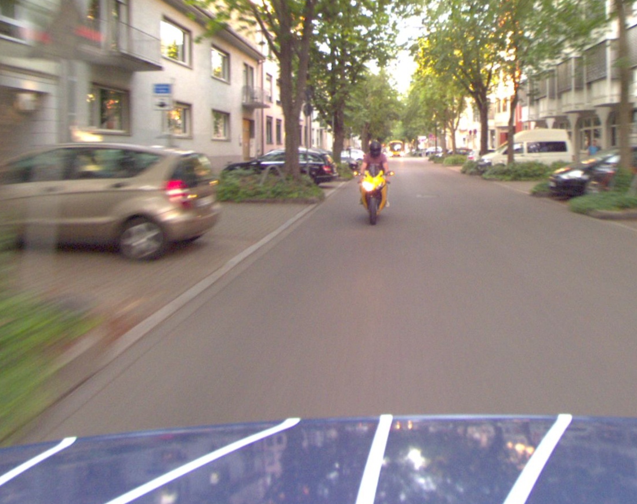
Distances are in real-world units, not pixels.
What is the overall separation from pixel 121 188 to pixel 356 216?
6.62 m

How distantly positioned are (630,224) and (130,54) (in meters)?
16.1

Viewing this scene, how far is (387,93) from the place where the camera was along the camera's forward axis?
4881 centimetres

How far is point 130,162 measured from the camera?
7470 millimetres

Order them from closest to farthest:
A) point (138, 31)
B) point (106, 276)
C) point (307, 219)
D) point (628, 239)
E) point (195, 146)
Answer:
point (106, 276), point (628, 239), point (307, 219), point (138, 31), point (195, 146)

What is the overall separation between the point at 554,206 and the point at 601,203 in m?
2.33

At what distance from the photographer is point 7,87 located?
12.6 metres

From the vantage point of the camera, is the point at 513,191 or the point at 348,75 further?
the point at 348,75

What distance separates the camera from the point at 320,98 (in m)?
27.8

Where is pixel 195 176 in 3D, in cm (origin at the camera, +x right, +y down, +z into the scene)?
(-179, -117, 816)

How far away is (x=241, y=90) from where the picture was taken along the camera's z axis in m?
30.3

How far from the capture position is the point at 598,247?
329 inches

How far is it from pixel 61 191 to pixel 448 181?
1878 centimetres

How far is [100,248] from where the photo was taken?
906cm

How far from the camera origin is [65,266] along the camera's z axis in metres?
7.98

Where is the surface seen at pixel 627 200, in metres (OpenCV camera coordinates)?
(7.13, -1.14, 11.33)

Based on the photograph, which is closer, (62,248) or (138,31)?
(62,248)

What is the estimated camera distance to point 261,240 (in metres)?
10.0

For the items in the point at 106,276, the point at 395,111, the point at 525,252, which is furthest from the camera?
the point at 395,111

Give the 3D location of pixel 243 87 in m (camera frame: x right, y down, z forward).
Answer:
(-4.30, -9.66, 30.66)

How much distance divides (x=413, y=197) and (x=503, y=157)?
11.0 m

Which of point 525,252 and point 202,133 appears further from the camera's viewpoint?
point 202,133

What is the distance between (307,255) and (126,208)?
8.91ft
